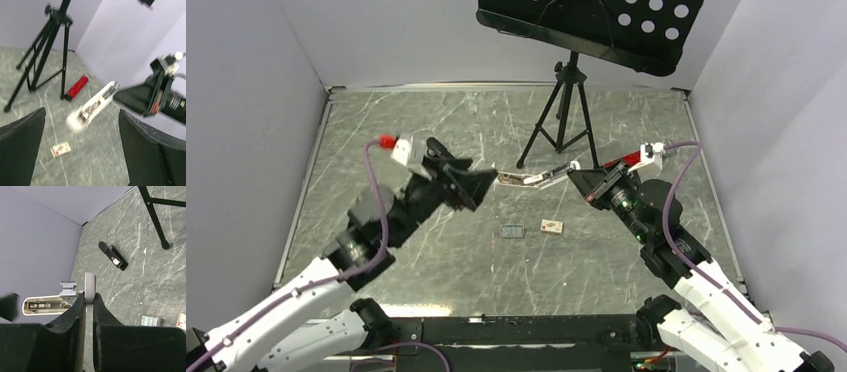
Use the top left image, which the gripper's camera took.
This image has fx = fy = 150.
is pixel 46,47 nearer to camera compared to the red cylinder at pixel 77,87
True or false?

true

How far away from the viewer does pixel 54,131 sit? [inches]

~19.6 in

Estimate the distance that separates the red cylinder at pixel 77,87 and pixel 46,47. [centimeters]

~25.8 cm

